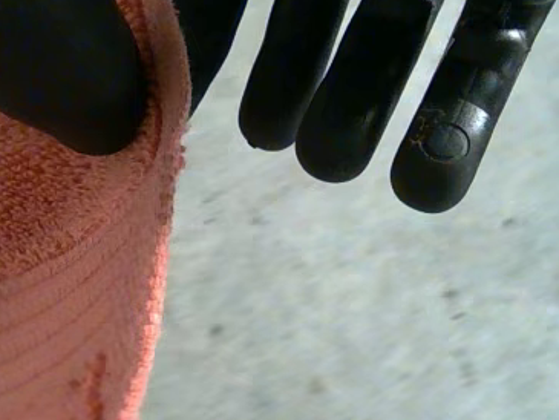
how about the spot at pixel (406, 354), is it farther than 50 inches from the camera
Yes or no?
No
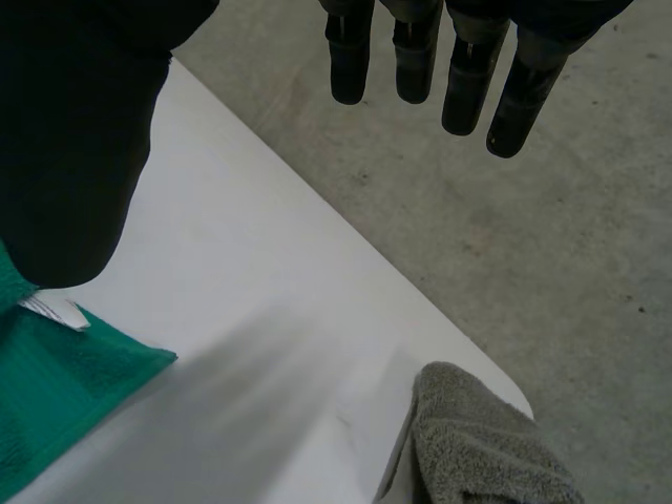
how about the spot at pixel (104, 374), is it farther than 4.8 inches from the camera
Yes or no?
Yes
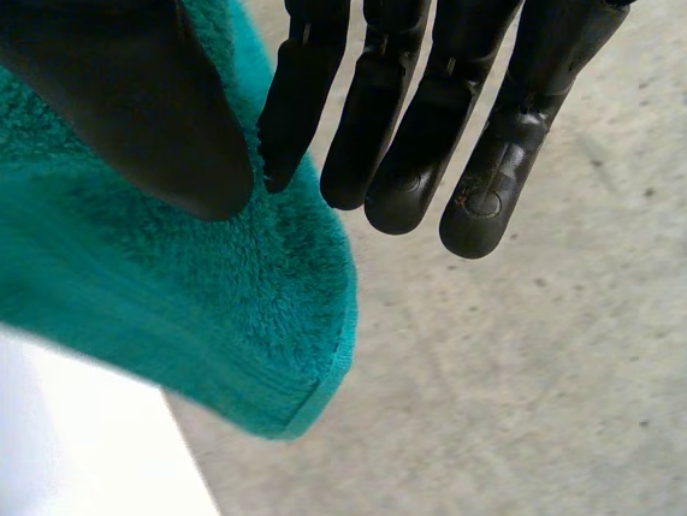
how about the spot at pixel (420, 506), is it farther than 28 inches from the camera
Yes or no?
No
